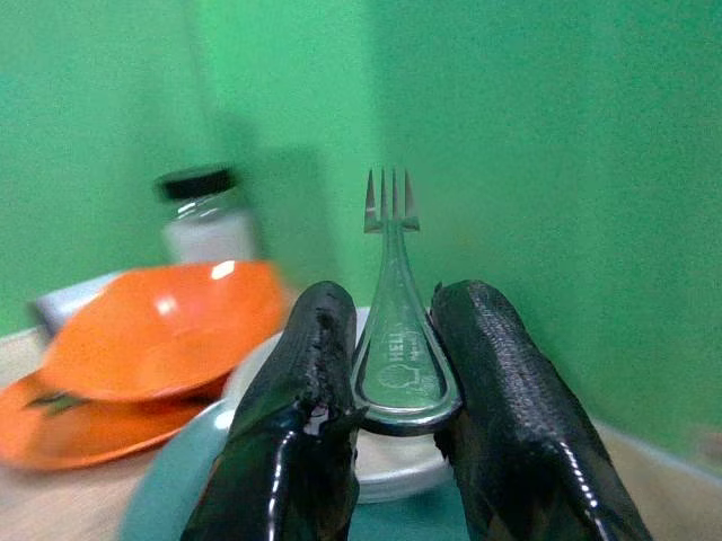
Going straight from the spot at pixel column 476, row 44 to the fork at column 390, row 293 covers 20.9 cm.
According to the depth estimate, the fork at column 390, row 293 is 10.2 cm from the camera.
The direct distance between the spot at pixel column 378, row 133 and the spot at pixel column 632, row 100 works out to 18.0 cm.
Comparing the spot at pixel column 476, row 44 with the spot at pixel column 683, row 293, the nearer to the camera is the spot at pixel column 683, row 293.
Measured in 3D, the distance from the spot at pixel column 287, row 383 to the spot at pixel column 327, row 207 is 37.0 cm.
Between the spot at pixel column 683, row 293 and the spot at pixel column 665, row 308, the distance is 1.1 cm.
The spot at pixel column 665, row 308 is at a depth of 21.6 cm.
